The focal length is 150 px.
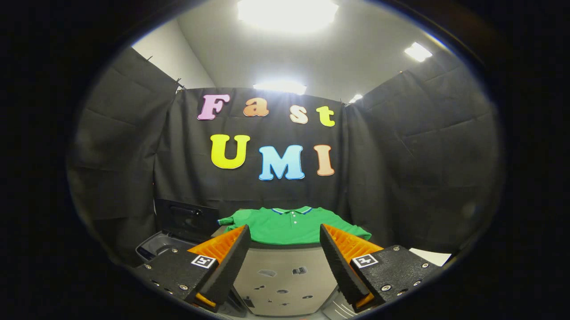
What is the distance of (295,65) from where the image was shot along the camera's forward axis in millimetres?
1921

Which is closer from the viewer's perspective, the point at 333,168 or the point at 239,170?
the point at 239,170

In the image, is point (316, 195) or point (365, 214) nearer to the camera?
point (365, 214)

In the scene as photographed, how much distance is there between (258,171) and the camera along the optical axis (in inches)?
43.60

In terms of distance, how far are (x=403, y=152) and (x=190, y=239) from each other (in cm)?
127.5

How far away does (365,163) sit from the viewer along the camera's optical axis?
1.031 meters

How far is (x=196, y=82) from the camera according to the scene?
1.476 m

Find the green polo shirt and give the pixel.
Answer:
(291,226)

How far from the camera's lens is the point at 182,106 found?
0.973m

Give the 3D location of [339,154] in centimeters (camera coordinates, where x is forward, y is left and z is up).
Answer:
(121.6, -44.2, 11.1)

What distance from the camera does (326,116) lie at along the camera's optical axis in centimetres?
130.7

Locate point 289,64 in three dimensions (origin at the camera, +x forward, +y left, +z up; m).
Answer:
(1.909, -0.016, 1.985)

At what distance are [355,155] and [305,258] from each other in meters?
1.067

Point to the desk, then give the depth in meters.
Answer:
[285, 270], 0.242 meters

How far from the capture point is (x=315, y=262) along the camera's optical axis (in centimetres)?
26.8

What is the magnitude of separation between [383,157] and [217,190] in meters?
1.247

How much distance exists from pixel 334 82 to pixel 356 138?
2.017 meters

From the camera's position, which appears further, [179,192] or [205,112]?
[205,112]

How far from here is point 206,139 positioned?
3.433ft
